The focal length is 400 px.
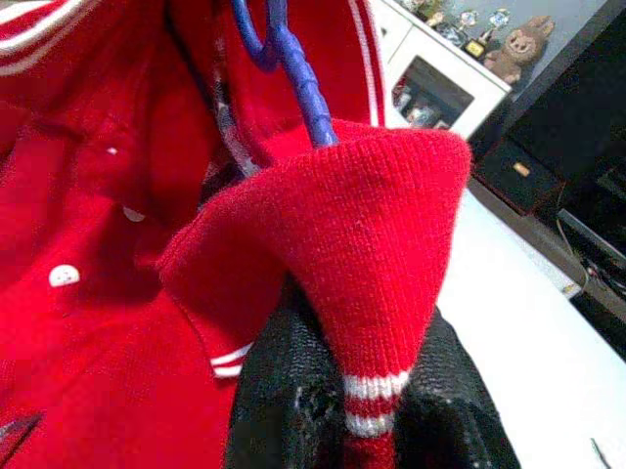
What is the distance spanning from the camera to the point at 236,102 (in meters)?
0.133

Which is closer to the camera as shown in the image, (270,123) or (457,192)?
(457,192)

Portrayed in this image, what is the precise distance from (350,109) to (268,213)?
84 mm

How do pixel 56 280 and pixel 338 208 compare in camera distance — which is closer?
pixel 338 208

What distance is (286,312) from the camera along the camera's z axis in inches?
2.66

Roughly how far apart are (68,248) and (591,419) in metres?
0.505

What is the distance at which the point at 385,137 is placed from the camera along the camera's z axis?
0.055 m

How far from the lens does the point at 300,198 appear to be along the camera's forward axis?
60 mm

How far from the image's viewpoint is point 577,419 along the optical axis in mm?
400

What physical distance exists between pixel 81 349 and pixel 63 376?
0.013 metres

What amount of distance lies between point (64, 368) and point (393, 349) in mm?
155

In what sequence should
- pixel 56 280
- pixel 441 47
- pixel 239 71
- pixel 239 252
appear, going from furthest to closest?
pixel 441 47
pixel 56 280
pixel 239 71
pixel 239 252

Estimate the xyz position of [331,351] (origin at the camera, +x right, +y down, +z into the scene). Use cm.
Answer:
(0.3, 1.9, 6.2)

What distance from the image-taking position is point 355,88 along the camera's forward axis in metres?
0.133

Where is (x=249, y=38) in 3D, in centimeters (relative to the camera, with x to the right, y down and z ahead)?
(-1.8, -5.8, 11.8)

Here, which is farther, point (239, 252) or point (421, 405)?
point (239, 252)

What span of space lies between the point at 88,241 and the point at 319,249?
0.171m

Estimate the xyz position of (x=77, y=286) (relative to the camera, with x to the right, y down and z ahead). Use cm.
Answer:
(-10.8, 2.6, 18.4)

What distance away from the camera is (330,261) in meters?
0.058

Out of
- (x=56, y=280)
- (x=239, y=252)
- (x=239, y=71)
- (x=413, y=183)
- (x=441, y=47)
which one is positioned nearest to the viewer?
(x=413, y=183)

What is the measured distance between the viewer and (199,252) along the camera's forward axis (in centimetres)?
9.7

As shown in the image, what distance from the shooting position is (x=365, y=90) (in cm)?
13.3

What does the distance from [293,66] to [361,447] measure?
78mm
